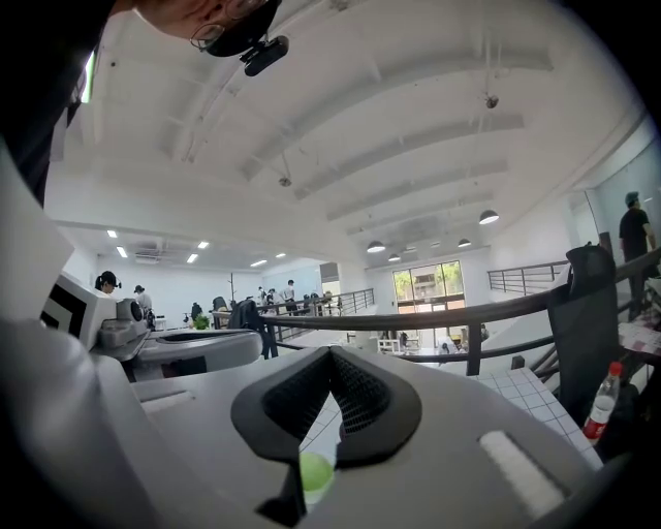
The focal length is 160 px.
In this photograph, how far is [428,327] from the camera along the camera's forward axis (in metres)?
0.624

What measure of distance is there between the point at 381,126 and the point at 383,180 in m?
1.332

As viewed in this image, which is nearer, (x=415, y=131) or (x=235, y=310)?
(x=235, y=310)

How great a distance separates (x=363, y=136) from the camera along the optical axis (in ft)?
7.142

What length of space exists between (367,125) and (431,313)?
2.790m

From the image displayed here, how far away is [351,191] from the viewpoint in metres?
3.557

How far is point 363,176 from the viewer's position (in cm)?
306.6

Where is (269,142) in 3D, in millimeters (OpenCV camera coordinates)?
(-987, -1969, 1998)

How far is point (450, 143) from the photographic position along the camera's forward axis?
204.7 cm

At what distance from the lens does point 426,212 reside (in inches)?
154.39

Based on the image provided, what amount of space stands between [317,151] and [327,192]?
3.808 ft

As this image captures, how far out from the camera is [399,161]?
2670mm

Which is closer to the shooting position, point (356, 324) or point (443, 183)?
point (356, 324)

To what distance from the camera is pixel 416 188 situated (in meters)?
3.231

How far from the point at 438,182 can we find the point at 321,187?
2.717 m

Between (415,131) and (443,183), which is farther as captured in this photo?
(443,183)

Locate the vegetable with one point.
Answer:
[316, 474]

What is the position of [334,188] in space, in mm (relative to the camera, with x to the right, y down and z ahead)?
(62, -1809, 3414)
